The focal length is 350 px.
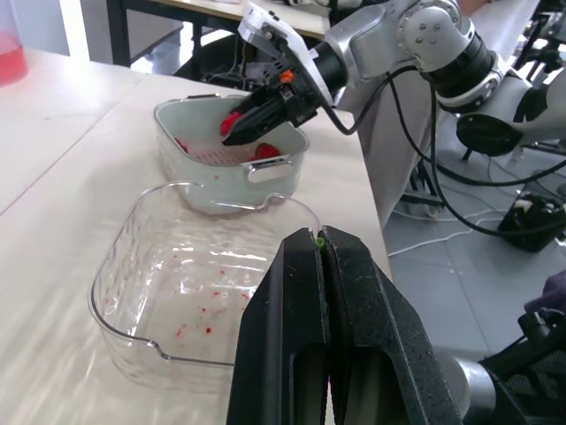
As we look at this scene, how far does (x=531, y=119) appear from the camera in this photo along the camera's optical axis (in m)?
0.317

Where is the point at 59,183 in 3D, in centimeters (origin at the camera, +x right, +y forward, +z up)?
(-24.6, 37.5, 3.1)

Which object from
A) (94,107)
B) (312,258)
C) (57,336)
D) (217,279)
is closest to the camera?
(312,258)

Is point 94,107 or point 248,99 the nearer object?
point 248,99

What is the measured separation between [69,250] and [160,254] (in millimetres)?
80

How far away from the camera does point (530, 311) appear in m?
0.587

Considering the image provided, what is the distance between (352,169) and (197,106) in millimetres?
233

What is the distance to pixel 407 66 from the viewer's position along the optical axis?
1.128 feet

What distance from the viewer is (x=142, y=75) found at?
0.636 metres

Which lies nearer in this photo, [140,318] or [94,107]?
[140,318]

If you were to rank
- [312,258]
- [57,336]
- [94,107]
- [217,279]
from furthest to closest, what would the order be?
1. [94,107]
2. [217,279]
3. [57,336]
4. [312,258]

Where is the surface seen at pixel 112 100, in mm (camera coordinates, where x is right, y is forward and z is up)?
(-272, 543, 175)

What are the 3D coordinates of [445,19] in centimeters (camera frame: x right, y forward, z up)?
(13.3, 28.7, 16.1)

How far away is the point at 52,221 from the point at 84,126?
0.197 metres

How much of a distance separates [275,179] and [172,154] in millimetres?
106

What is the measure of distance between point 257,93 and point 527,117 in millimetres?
253

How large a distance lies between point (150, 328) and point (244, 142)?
18.7 centimetres

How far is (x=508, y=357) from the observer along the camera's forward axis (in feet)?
1.854

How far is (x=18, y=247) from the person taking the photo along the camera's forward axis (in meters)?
0.301

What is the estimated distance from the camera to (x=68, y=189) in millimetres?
370

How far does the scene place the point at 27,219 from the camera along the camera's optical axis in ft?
1.078

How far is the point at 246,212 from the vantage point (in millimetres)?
363
